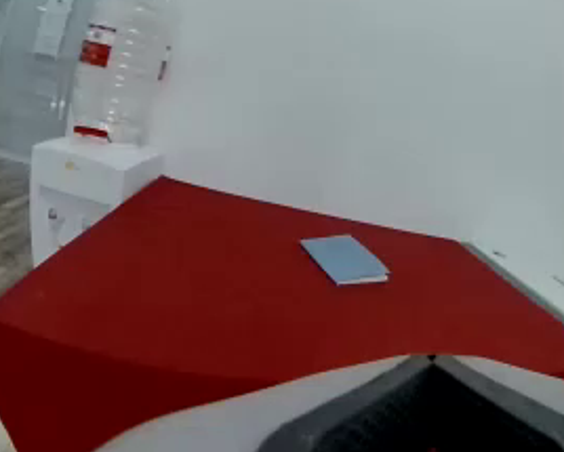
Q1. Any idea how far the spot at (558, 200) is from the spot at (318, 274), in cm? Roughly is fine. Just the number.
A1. 126

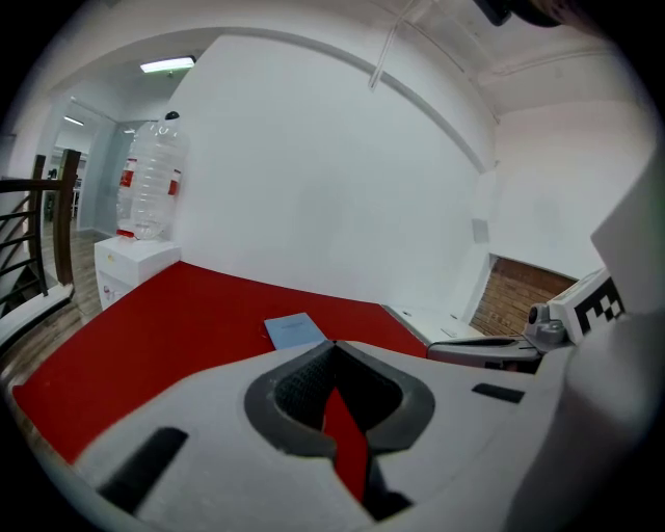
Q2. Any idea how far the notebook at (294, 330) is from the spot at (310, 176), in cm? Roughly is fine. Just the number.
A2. 66

